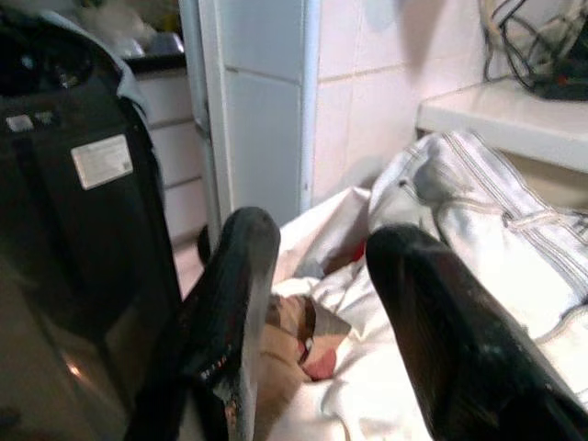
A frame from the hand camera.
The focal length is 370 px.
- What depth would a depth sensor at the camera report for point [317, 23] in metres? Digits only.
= 0.317
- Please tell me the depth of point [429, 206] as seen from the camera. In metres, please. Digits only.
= 0.315
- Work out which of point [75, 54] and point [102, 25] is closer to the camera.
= point [75, 54]
